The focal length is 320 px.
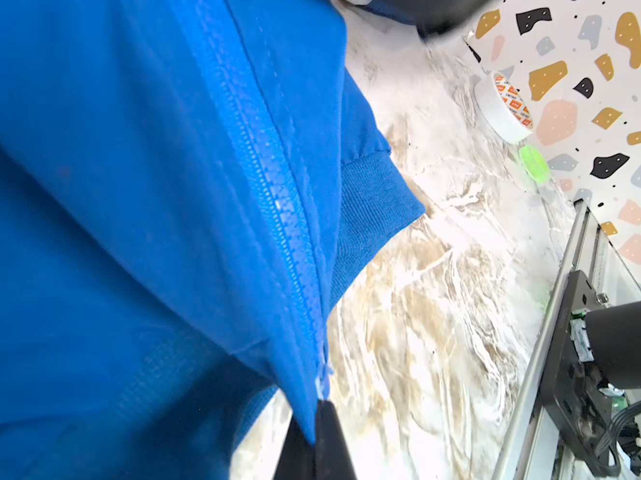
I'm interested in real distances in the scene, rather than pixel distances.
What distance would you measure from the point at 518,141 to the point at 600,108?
173 millimetres

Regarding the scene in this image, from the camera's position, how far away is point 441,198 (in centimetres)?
27.2

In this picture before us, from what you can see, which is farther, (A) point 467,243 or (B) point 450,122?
(B) point 450,122

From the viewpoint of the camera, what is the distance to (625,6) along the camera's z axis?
43.9cm

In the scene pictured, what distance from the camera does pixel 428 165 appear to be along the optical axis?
0.28 m

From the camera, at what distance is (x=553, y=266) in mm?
358

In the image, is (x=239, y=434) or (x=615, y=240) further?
(x=615, y=240)

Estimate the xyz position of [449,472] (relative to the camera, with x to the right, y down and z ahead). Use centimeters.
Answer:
(6.7, 11.3, 17.1)

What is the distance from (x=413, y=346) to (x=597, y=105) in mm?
517

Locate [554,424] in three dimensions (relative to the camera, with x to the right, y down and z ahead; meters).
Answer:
(0.172, 0.127, 0.244)

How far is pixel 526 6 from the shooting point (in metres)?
0.49

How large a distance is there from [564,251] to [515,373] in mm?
228

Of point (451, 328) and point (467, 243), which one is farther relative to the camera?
point (467, 243)

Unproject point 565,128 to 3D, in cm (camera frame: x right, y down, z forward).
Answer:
(37.9, -16.2, 51.3)

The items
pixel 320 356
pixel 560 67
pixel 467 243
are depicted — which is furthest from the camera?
pixel 560 67

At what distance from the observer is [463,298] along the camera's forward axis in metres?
0.24

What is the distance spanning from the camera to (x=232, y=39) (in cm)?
8.0

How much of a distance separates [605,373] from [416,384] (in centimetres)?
21.2

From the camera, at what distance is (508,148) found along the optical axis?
0.42m

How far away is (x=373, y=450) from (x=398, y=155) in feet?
0.63

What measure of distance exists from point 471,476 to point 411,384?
5.7cm

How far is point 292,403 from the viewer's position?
8.4cm

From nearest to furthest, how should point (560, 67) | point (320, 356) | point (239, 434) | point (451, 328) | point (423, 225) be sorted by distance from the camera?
1. point (320, 356)
2. point (239, 434)
3. point (451, 328)
4. point (423, 225)
5. point (560, 67)
